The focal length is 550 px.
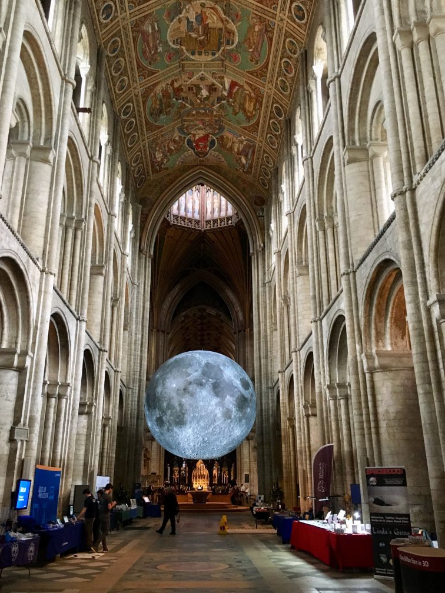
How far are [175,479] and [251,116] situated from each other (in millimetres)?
28223

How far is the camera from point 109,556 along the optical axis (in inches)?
377

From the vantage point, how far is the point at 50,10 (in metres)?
12.8

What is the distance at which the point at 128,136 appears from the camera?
73.2 ft

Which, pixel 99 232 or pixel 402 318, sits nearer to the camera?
pixel 402 318

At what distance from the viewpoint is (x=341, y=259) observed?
12325 mm

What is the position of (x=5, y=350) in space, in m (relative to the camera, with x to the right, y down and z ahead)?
(-4.03, 1.00, 10.14)

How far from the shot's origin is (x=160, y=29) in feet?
62.2

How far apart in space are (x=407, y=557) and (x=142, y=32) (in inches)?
731

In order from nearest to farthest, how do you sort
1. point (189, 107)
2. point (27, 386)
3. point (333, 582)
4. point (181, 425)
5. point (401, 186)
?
point (333, 582)
point (401, 186)
point (27, 386)
point (181, 425)
point (189, 107)

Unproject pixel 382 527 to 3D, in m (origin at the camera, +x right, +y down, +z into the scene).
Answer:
(2.02, 2.92, 6.90)

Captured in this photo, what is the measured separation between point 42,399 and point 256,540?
19.8ft

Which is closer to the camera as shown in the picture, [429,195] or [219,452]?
[429,195]

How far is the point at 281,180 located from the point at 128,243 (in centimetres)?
696

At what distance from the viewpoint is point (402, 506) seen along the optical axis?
689 centimetres

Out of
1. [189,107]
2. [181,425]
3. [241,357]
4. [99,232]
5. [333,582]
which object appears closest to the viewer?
[333,582]

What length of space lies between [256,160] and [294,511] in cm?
1555

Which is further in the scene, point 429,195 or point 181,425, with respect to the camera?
point 181,425

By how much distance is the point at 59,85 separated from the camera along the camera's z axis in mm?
12889

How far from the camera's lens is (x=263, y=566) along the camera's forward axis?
8317mm

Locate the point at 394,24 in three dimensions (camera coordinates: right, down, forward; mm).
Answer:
(2941, -4650, 9392)

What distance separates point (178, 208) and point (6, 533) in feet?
96.4

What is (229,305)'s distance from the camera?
38498 millimetres
